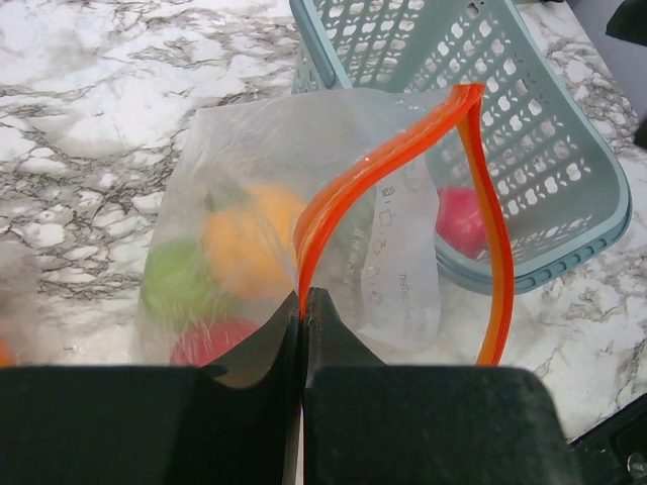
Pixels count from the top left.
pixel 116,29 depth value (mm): 418
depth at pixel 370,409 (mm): 31
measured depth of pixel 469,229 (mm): 365
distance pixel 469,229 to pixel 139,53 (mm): 385
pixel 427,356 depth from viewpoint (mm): 395
